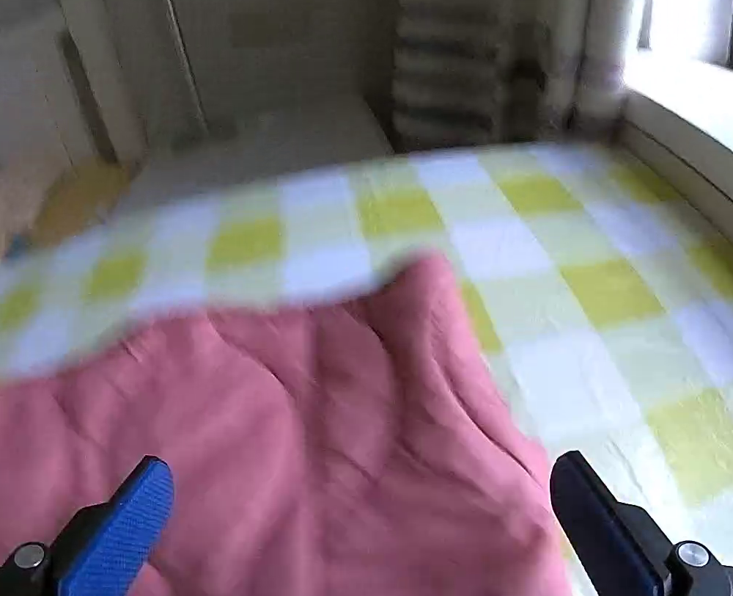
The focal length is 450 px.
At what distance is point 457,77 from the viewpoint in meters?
0.737

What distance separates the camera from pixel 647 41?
0.479m

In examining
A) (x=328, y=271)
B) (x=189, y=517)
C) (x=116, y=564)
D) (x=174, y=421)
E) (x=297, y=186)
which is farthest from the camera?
(x=297, y=186)

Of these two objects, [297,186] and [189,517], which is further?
[297,186]

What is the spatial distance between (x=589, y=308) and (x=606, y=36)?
314mm

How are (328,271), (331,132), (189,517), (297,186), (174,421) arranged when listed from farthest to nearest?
(331,132) > (297,186) > (328,271) > (174,421) > (189,517)

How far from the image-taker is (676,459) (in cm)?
18.3

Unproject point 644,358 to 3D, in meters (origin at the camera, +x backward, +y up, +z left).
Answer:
(-0.230, -0.033, -0.165)

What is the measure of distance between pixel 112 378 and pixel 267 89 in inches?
39.38

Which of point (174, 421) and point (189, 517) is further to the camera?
point (174, 421)

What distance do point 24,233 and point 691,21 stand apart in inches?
51.89

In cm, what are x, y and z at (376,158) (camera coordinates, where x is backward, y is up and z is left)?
(-80.9, 25.8, -1.8)

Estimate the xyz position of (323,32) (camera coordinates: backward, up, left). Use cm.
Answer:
(-95.8, 64.5, 10.2)

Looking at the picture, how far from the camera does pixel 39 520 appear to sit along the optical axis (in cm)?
15.3

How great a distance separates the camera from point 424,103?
80.3cm

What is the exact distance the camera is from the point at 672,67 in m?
0.440

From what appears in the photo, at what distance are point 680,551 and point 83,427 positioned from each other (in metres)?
0.246

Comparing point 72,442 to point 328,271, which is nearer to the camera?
point 72,442

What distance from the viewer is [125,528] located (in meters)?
0.078

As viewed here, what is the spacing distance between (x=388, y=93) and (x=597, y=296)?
98.5 cm

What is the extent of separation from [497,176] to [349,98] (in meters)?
0.796

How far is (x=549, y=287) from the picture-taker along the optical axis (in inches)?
11.06

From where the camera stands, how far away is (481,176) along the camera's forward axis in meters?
0.389
